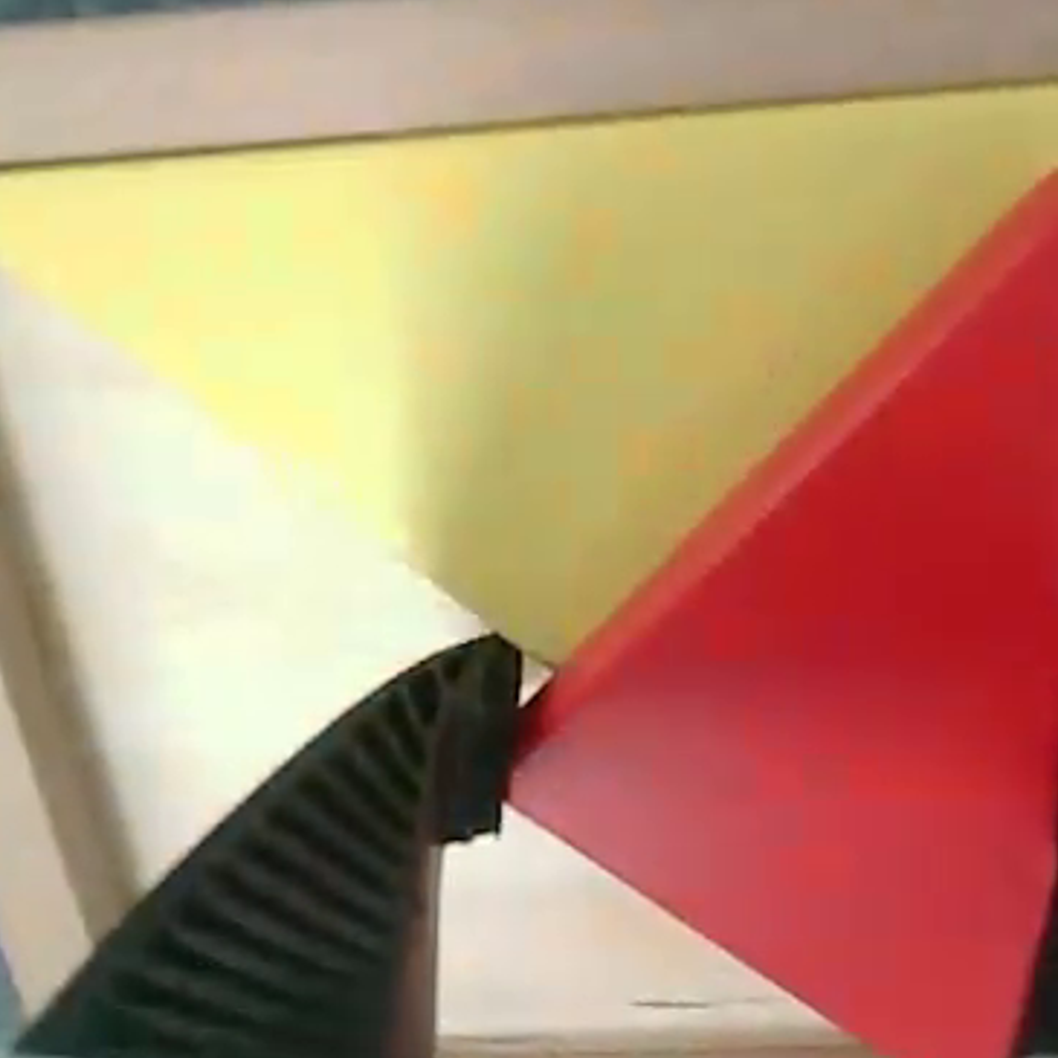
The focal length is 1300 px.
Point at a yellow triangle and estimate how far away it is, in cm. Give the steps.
Location: (526, 343)
Opposite edges: (530, 129), (573, 646)
Size in the image = sqrt((573 - 530)^2 + (646 - 129)^2) = 519 px
True size: about 4.7 cm
Distance from the camera = focal length * true size / size in the image = 1300 * 4.7 / 519 = 11.8 cm
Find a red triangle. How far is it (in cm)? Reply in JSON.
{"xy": [801, 743], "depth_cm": 11.4}
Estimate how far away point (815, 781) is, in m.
0.115
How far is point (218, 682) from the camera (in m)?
0.135
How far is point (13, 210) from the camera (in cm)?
11.2
